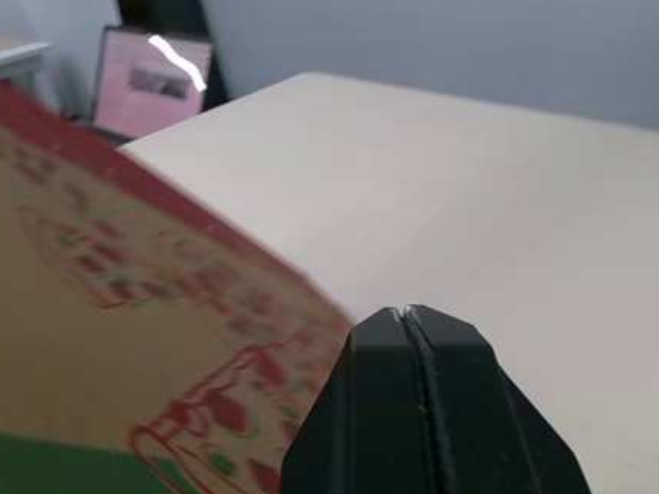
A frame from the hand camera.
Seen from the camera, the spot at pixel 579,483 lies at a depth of 61 mm.
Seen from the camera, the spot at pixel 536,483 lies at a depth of 60 mm.
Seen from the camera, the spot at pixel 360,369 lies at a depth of 70 mm.
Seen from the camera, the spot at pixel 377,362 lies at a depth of 71 mm.
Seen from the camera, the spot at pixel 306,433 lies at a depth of 68 mm.
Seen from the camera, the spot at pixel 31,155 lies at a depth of 157 mm.
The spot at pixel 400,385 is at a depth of 68 mm.
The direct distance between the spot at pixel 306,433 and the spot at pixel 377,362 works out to 12 mm.
